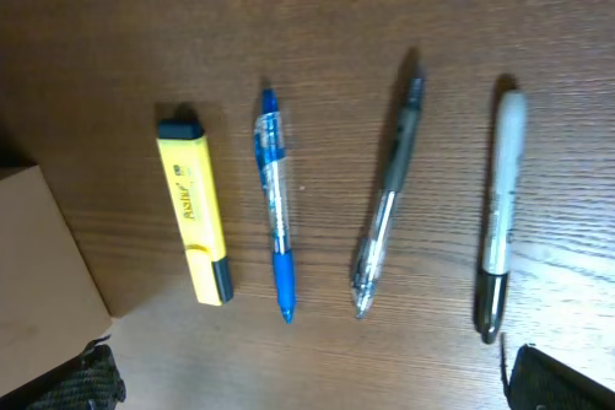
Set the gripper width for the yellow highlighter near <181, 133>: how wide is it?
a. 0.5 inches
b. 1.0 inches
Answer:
b. 1.0 inches
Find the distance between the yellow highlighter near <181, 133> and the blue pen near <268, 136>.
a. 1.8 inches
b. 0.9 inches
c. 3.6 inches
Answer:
a. 1.8 inches
